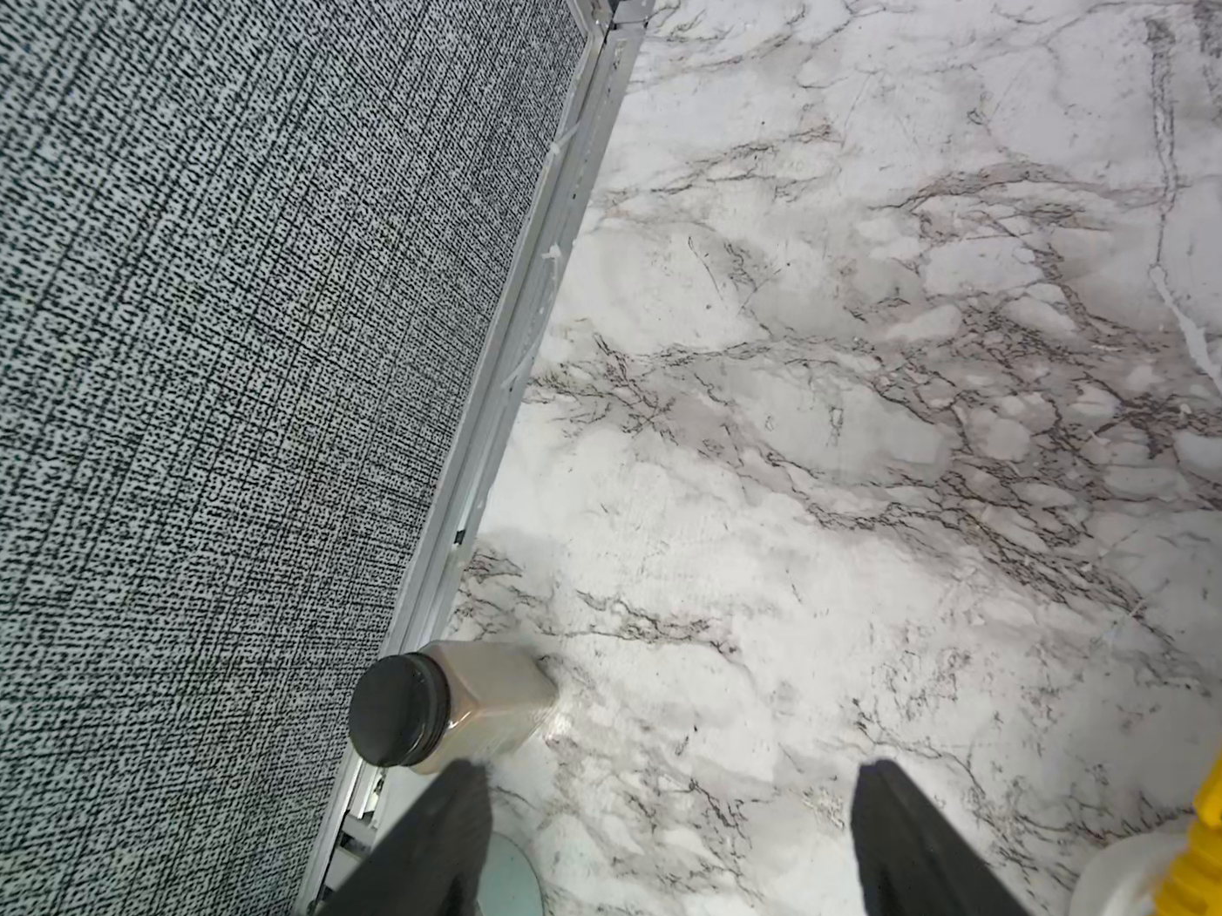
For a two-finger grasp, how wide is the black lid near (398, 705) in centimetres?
about 4.2 centimetres

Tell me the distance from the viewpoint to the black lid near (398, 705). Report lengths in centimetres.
about 24.0 centimetres

